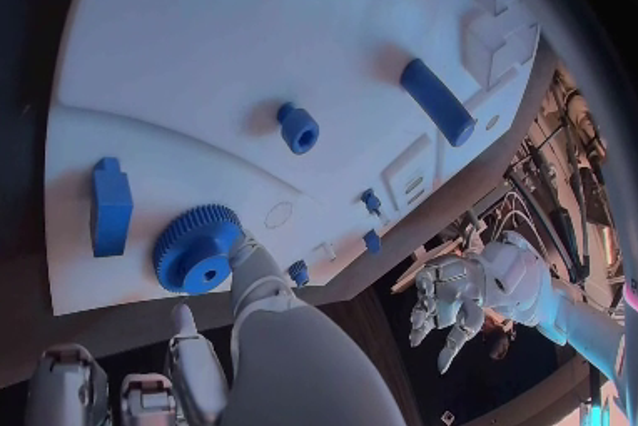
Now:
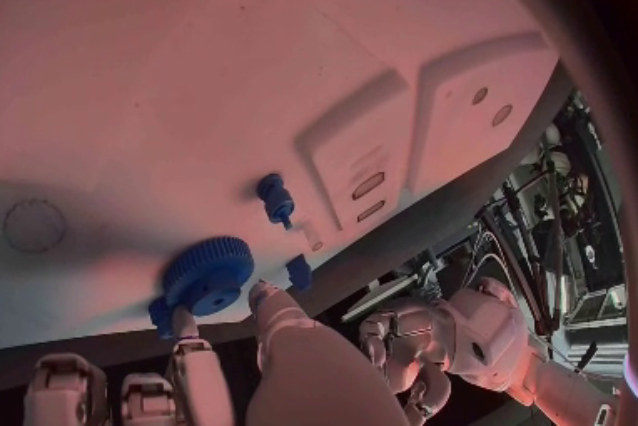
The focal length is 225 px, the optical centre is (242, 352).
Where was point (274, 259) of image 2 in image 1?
[357, 233]
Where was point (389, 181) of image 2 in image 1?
[426, 178]
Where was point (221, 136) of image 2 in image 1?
[355, 178]
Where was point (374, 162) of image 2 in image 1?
[416, 174]
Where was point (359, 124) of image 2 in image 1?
[409, 163]
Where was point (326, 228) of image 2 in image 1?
[390, 211]
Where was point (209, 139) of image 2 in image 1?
[351, 179]
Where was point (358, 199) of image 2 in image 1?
[408, 193]
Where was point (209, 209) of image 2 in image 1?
[340, 208]
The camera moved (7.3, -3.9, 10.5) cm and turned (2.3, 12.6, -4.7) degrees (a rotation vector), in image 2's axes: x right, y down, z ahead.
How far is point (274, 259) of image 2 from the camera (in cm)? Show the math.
In image 1: (357, 233)
Lens distortion: too large to triangulate
Estimated depth ≈ 18.5 cm
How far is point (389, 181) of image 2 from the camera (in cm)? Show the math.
In image 1: (426, 178)
Lens distortion: too large to triangulate
Estimated depth ≈ 11.5 cm
